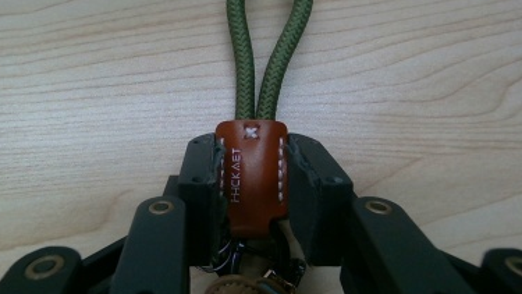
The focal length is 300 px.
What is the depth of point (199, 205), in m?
0.073
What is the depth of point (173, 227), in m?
0.062
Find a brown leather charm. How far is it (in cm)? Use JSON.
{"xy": [254, 166], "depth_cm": 8.6}
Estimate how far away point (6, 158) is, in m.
0.113
